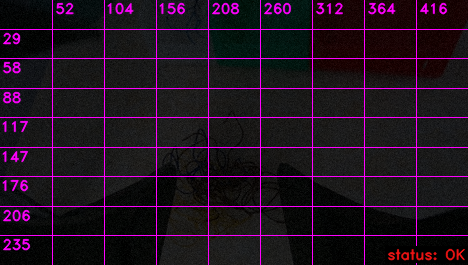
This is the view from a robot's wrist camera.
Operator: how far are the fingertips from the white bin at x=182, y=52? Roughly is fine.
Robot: 245 millimetres
